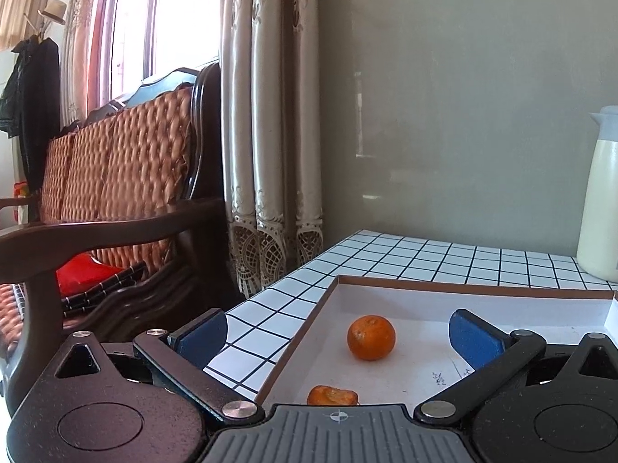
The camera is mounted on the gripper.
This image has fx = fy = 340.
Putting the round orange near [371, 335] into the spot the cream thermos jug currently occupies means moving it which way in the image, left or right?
Right.
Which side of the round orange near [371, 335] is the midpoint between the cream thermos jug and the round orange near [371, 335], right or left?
Right.
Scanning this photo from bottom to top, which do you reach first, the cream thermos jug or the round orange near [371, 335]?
The round orange.
